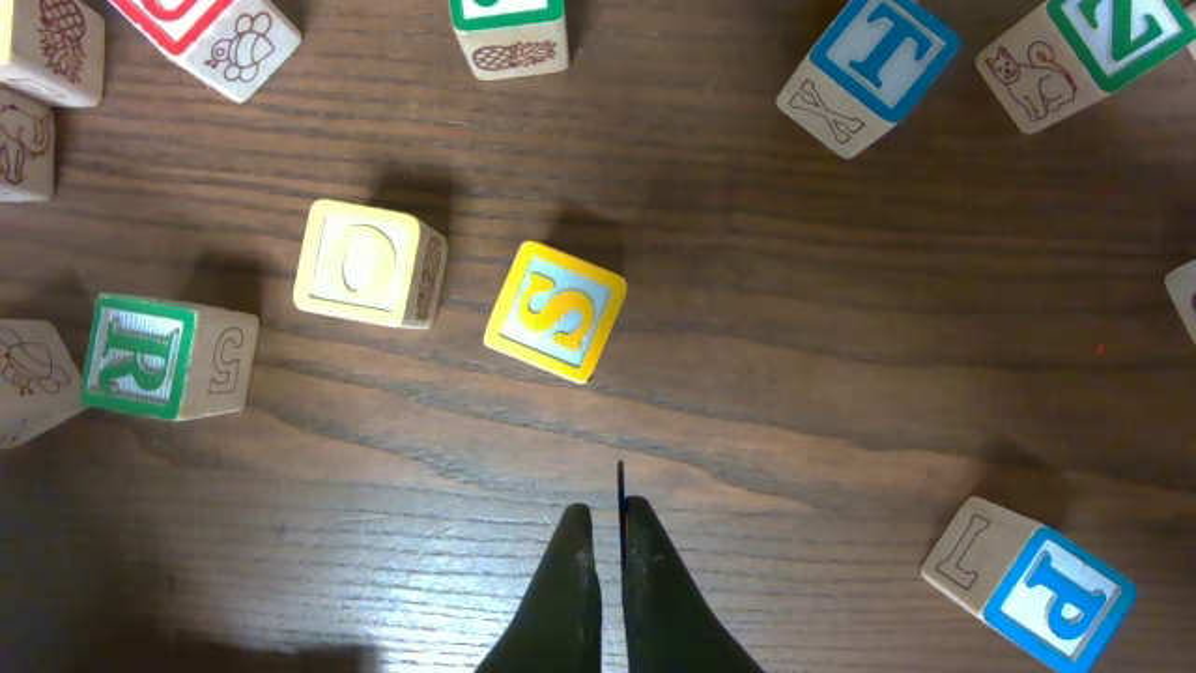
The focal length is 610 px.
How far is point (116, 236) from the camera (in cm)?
18.9
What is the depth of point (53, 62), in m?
0.173
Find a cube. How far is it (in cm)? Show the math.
Position in the image: (557, 305)
Opposite edges: (501, 290), (610, 334)
Size in pixels = sqrt((610 - 501)^2 + (334 - 290)^2) = 118 px
Physical size ≈ 3.0 cm
Distance = focal length * physical size / size in pixels = 610 * 3.0 / 118 = 15.5 cm
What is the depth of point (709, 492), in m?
0.185
